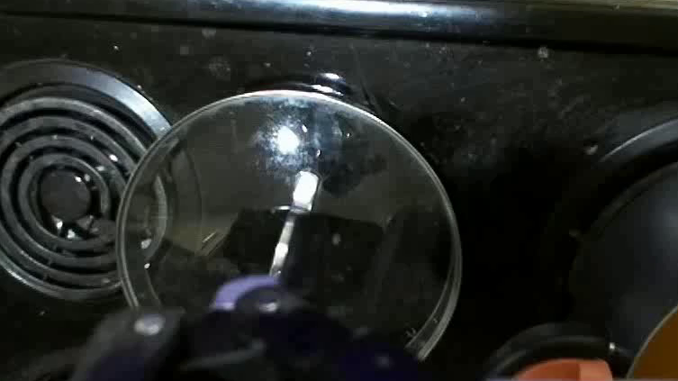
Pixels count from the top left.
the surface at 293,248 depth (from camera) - 0.468 metres
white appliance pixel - white appliance not found
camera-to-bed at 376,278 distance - not in the image
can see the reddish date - no
